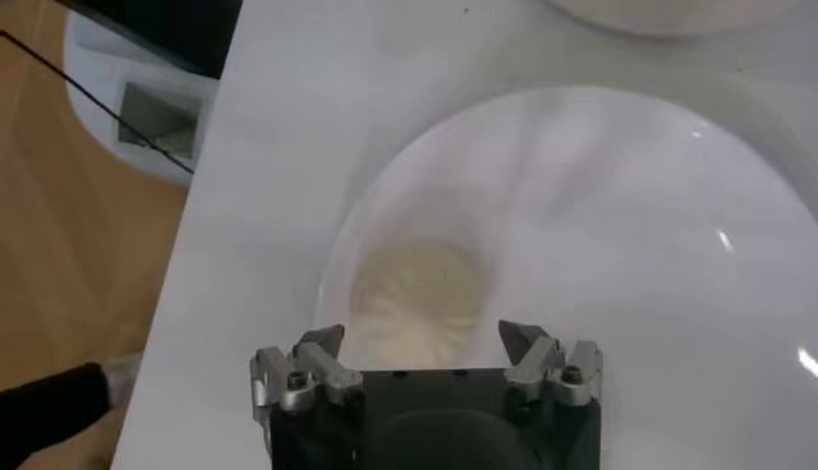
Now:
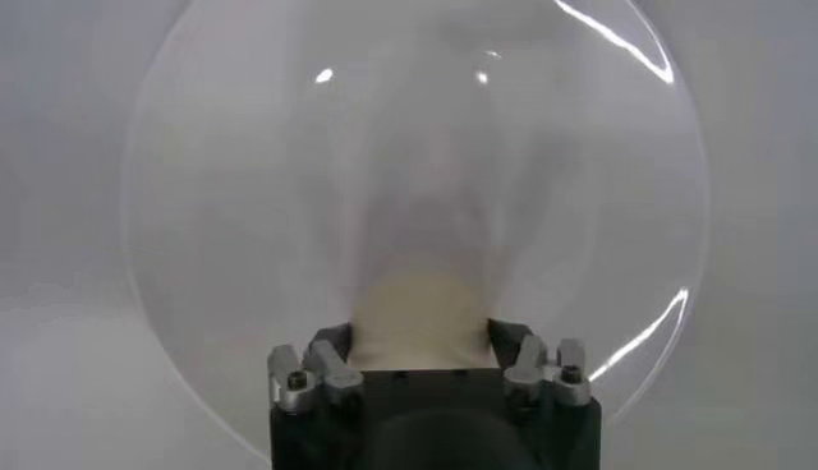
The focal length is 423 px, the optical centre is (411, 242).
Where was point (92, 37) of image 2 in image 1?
[316, 138]
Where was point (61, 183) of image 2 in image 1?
[265, 252]
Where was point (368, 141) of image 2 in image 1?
[527, 280]
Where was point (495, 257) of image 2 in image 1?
[616, 411]
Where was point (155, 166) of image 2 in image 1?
[349, 267]
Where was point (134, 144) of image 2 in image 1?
[339, 247]
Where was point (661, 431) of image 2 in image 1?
out of view
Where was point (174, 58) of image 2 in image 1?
[387, 182]
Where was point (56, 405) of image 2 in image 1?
[221, 431]
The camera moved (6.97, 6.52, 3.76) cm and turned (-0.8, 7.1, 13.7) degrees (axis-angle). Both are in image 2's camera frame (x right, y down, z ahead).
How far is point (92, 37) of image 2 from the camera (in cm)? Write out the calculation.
In image 1: (316, 138)
Lens distortion: small
With the camera's turn undone = (316, 138) rotated by (0.8, -7.1, -13.7) degrees = (235, 160)
Parallax in x = 235 - 92 = 143 px
Pixels from centre = 235 - 411 = -176 px
Depth = (focal length * move right - pixels from centre * move ahead) / parallax = (423 * 6.97 - (-176) * 3.76) / 143 = (2948.31 - (-661.76)) / 143 = 3610.07 / 143 = 25.2 cm
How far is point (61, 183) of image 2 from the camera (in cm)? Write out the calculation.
In image 1: (265, 252)
Lens distortion: small
With the camera's turn undone = (265, 252) rotated by (0.8, -7.1, -13.7) degrees = (210, 289)
Parallax in x = 210 - 61 = 149 px
Pixels from centre = 210 - 411 = -201 px
Depth = (focal length * move right - pixels from centre * move ahead) / parallax = (423 * 6.97 - (-201) * 3.76) / 149 = (2948.31 - (-755.76)) / 149 = 3704.07 / 149 = 24.9 cm
